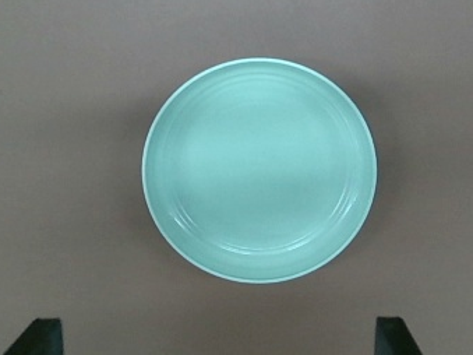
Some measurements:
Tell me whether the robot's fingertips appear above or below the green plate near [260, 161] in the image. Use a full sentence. The robot's fingertips appear below the green plate near [260, 161] in the image.
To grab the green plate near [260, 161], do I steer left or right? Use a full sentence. The green plate is positioned to the gripper's right.
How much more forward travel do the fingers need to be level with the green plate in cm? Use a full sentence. In the gripper's forward direction, the gap from the tips to the green plate measures 31.2 centimetres.
